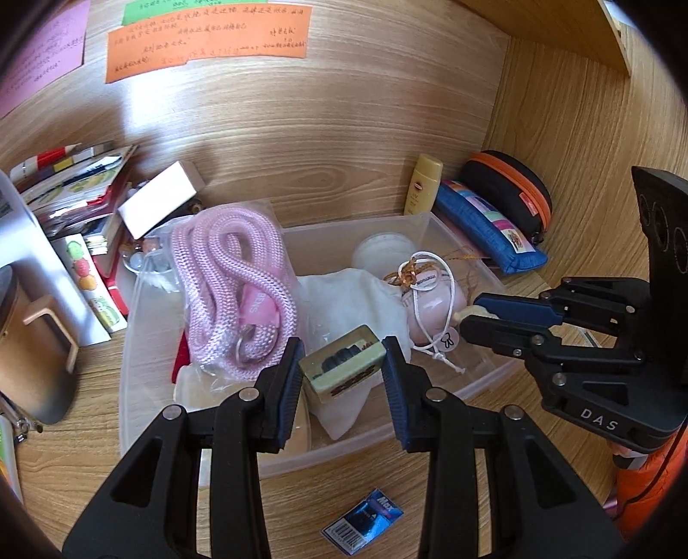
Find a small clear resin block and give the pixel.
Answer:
(341, 369)

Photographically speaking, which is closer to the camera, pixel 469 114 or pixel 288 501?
pixel 288 501

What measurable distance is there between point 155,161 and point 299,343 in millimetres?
248

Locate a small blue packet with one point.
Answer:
[363, 522]

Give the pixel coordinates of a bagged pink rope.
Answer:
(232, 283)

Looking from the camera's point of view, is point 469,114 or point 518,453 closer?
point 518,453

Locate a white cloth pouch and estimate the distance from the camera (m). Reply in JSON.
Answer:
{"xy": [348, 293], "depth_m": 0.173}

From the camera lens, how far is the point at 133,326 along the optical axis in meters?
0.117

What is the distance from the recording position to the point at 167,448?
0.157 feet

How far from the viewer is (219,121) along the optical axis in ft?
0.694

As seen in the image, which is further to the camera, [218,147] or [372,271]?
[218,147]

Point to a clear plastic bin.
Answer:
(344,229)

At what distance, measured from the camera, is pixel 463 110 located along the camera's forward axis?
311 millimetres

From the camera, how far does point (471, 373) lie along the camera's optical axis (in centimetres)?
20.3

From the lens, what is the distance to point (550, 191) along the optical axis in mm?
282

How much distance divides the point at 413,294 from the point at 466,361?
0.310ft

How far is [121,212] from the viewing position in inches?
6.23

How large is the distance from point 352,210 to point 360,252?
160 mm

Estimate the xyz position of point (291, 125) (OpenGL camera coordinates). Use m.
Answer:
(-0.057, 0.166, -0.249)

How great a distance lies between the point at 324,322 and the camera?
15.7 centimetres

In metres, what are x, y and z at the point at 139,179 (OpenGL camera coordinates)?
(-0.217, 0.104, -0.203)

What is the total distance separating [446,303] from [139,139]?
32.1 cm
